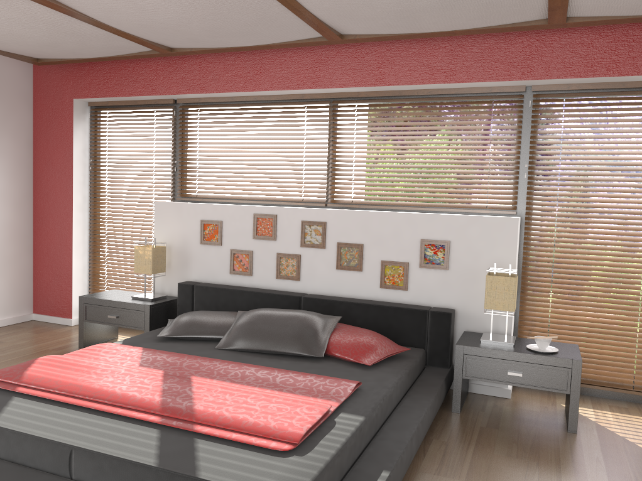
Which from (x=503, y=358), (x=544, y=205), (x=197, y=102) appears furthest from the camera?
(x=197, y=102)

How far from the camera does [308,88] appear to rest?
13.9 ft

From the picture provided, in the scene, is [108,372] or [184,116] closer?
[108,372]

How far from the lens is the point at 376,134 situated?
4.22 meters

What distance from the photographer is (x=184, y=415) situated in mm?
2330

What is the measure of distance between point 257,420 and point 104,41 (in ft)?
10.1

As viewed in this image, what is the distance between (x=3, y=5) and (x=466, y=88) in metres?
3.03

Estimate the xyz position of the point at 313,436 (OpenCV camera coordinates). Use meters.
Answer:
(-0.03, 0.80, 2.26)

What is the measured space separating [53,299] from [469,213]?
3.91m

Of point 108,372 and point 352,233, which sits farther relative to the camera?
point 352,233

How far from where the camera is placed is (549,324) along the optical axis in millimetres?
3863

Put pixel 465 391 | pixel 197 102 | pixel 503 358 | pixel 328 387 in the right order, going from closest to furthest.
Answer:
pixel 328 387
pixel 503 358
pixel 465 391
pixel 197 102

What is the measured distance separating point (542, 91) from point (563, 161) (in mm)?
498

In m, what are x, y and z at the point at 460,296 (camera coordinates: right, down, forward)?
(0.95, 0.38, 3.79)

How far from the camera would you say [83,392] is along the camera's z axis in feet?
8.35

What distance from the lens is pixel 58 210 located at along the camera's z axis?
5224 millimetres

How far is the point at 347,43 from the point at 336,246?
4.72 ft

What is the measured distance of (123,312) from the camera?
170 inches

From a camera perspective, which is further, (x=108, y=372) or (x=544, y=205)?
(x=544, y=205)

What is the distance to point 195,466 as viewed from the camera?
1972 mm

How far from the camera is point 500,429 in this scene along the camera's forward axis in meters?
3.17

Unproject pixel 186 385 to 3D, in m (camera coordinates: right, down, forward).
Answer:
(-0.64, 0.69, 2.65)

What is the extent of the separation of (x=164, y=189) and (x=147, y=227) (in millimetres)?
396
